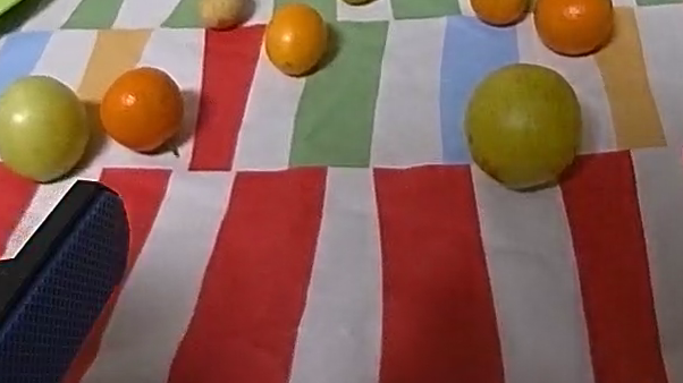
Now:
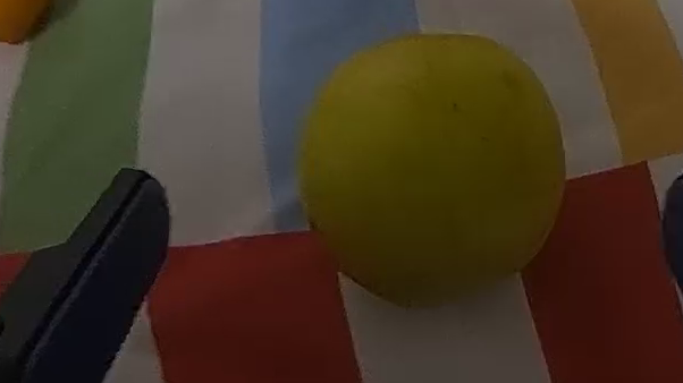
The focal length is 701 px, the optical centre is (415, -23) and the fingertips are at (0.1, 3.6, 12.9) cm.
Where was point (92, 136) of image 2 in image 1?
[347, 122]
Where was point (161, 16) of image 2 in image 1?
[385, 72]
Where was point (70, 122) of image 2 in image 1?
[333, 115]
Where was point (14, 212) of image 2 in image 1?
[299, 152]
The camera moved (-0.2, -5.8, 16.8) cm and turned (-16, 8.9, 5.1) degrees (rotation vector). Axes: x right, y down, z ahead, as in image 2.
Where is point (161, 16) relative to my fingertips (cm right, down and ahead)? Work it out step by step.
Same point in image 1: (385, 72)
Lens distortion: small
Corrected for the turn = (385, 72) rotated by (16, -8.9, -5.1) degrees = (274, -118)
Parallax in y = -118 - 16 = -134 px
Pixels from centre = -118 - (-23) = -95 px
Depth = (focal length * move down - pixels from centre * move ahead) / parallax = (701 * (-5.8) - (-95) * 16.8) / (-134) = (-4065.8 - (-1596)) / (-134) = -2469.8 / (-134) = 18.4 cm
Right of the camera: about -7.0 cm
Down from the camera: about 1.1 cm
Offset = (right, down, depth) - fingertips = (-7.0, 1.1, 18.4) - (0.1, 3.6, 12.9) = (-7.1, -2.5, 5.5) cm
Between the fingers? no
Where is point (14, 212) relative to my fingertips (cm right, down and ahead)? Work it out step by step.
Same point in image 1: (299, 152)
Lens distortion: too large to triangulate
Depth: about 14.2 cm
Right of the camera: about -9.7 cm
Down from the camera: about 5.7 cm
Offset = (right, down, depth) - fingertips = (-9.7, 5.7, 14.2) - (0.1, 3.6, 12.9) = (-9.8, 2.1, 1.3) cm
Between the fingers? no
